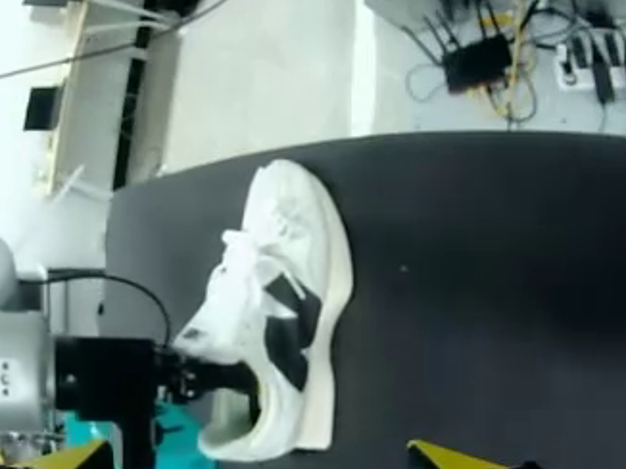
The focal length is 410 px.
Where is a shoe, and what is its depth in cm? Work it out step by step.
Location: (279, 291)
Opposite edges: (242, 460), (285, 159)
Size in the image = √((285 - 242)² + (460 - 159)²) = 304 px
Real size ≈ 28.0 cm
Distance = focal length · real size / size in the image = 410 · 28.0 / 304 = 37.8 cm
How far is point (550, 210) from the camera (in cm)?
21.6
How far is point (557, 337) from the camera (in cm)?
21.4
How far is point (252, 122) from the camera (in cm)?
178.2
